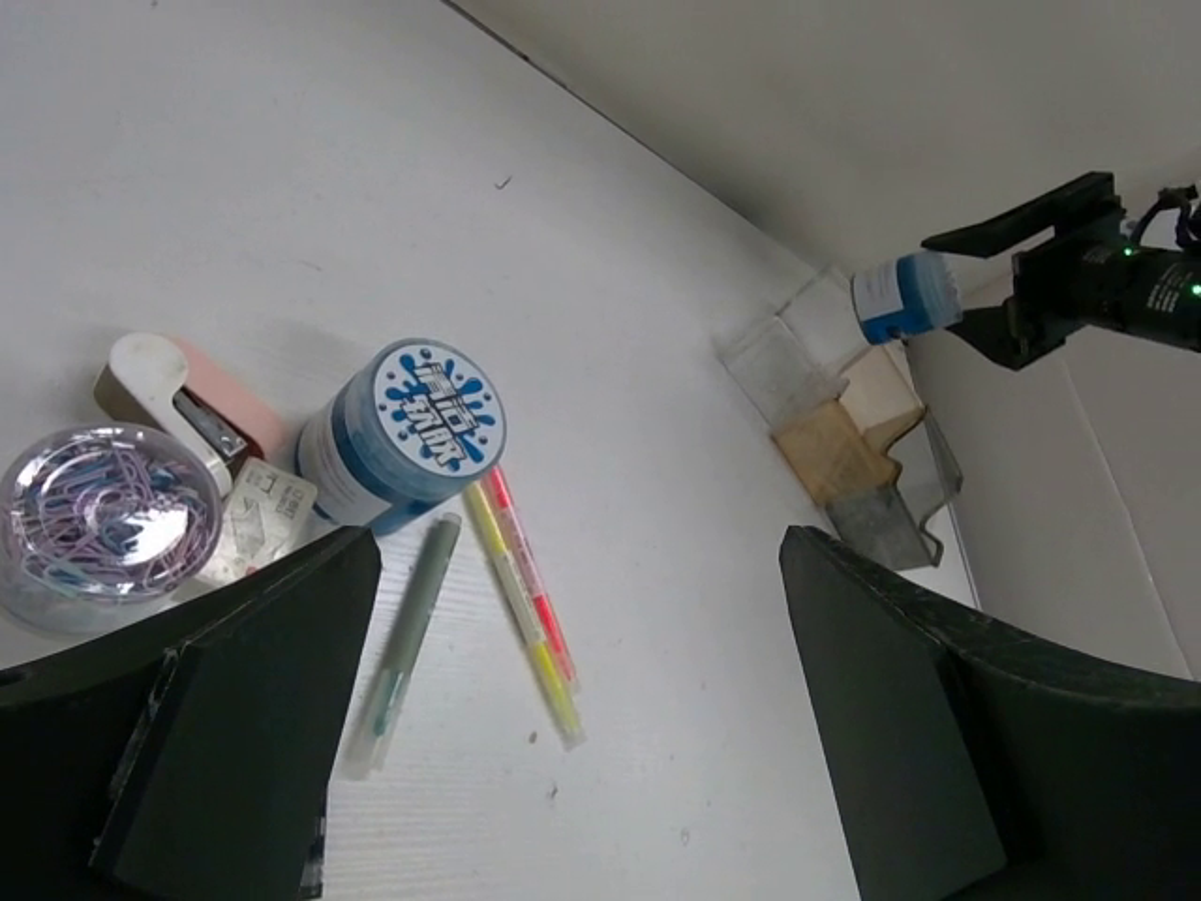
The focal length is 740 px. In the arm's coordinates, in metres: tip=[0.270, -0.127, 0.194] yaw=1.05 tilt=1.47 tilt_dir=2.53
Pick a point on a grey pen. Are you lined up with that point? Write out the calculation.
Grey pen: at (398, 661)
Spot straight below the gripper: (259, 706)
Error right in the image ≈ 0.049 m
Error up in the image ≈ 0.025 m
Image right, in the arm's axes = (cos(yaw), sin(yaw)) = (cos(1.05), sin(1.05)) = (0.498, 0.867)
Image up, in the arm's axes = (-sin(yaw), cos(yaw)) = (-0.867, 0.498)
Move = error right × image right + error up × image up = 0.049 × (0.498, 0.867) + 0.025 × (-0.867, 0.498) = (0.003, 0.055) m
Target = tip + move = (0.270, -0.127) + (0.003, 0.055) = (0.273, -0.072) m
Distance to move = √(0.003² + 0.055²) = 0.055 m
Lined up (within 0.02 m)? 0.055 ≥ 0.02, so no
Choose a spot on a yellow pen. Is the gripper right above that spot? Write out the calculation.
Yellow pen: at (515, 592)
Spot straight below the gripper: (259, 706)
Error right in the image ≈ 0.106 m
Error up in the image ≈ 0.070 m
Image right, in the arm's axes = (cos(yaw), sin(yaw)) = (cos(1.05), sin(1.05)) = (0.498, 0.867)
Image up, in the arm's axes = (-sin(yaw), cos(yaw)) = (-0.867, 0.498)
Move = error right × image right + error up × image up = 0.106 × (0.498, 0.867) + 0.070 × (-0.867, 0.498) = (-0.008, 0.127) m
Target = tip + move = (0.270, -0.127) + (-0.008, 0.127) = (0.262, 0.000) m
Distance to move = √((-0.008)² + 0.127²) = 0.127 m
Lined up (within 0.02 m)? 0.127 ≥ 0.02, so no
